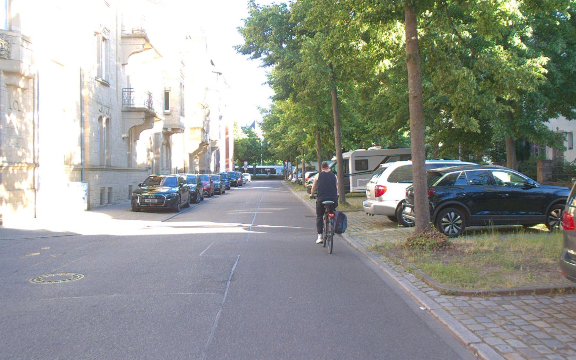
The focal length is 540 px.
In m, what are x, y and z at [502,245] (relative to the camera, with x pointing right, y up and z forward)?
(3.81, -1.11, 9.70)

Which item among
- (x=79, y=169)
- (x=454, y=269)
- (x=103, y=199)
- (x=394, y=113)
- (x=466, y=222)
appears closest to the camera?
(x=454, y=269)

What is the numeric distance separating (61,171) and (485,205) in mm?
14777

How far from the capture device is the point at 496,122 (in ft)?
56.6

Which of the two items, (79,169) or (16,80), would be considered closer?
(16,80)

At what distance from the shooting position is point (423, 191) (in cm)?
1245

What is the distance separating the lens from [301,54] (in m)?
20.2

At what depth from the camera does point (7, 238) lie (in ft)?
43.2

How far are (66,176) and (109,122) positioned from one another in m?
5.25

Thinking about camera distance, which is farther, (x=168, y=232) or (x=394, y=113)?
(x=394, y=113)

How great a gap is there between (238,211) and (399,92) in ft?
36.2

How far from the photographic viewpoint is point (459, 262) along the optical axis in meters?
8.57

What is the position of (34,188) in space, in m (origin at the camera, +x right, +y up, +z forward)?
(-8.25, -0.25, 17.56)

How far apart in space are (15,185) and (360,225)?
10377mm

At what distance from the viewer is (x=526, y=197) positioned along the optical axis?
40.6 ft

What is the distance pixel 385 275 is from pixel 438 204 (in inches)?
187

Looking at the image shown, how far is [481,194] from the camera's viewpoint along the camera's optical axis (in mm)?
12405

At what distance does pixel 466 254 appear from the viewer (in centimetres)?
913

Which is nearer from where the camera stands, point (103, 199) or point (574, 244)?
point (574, 244)

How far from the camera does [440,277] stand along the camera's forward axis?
730 cm

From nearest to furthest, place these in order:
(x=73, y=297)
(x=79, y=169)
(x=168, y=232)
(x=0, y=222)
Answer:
(x=73, y=297) < (x=168, y=232) < (x=0, y=222) < (x=79, y=169)

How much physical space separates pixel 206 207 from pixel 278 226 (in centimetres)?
1022

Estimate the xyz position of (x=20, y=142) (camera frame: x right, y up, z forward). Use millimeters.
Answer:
(-8229, 1094, 16591)
